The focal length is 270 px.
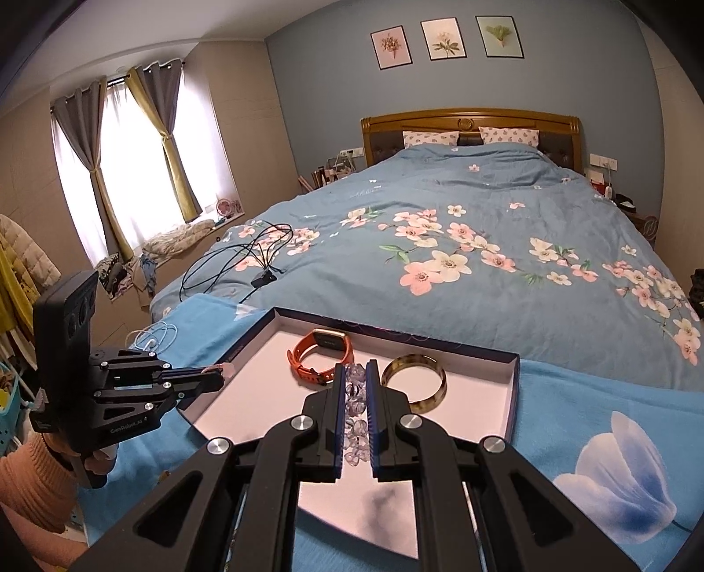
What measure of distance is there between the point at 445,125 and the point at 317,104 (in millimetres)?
1294

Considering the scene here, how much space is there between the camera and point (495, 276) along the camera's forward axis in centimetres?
47.3

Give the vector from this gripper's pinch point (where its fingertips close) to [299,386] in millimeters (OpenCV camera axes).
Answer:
(-58, 50, 144)

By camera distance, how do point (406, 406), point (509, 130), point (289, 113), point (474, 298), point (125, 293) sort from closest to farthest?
point (406, 406), point (474, 298), point (509, 130), point (125, 293), point (289, 113)

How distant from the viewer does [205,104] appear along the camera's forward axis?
1678 millimetres

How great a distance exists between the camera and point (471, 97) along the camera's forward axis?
4.746 ft

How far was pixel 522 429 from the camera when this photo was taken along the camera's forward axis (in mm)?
178

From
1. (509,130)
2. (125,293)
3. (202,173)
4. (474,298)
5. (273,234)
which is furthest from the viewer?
(202,173)

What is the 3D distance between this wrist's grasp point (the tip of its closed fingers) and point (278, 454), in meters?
0.07

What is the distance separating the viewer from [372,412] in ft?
0.28

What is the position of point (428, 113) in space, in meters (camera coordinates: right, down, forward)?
(0.582, -1.485, 1.663)

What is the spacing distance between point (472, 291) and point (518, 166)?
131.5 centimetres

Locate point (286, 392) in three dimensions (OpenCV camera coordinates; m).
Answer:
(-0.071, 0.093, 0.270)

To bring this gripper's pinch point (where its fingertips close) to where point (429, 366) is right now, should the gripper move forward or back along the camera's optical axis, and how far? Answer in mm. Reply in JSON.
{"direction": "forward", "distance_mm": 129}

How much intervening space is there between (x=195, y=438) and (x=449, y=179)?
1.27m

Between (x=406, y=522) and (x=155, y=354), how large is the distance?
0.833ft

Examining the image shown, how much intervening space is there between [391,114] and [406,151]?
53.7 centimetres

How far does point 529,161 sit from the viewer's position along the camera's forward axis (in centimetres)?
119.9

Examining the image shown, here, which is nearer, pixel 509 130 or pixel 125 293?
pixel 509 130

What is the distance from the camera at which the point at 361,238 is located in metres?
0.63

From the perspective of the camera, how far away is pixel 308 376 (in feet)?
0.87

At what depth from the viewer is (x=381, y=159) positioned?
6.782ft

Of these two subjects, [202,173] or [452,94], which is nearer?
[452,94]

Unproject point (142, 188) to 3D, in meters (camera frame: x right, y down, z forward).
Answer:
(-1.867, -1.025, 1.687)

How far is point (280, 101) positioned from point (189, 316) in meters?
2.88

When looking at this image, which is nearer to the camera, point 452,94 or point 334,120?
point 452,94

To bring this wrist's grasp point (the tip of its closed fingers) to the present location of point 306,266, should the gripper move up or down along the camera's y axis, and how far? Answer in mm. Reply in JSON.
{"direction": "up", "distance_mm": 123}
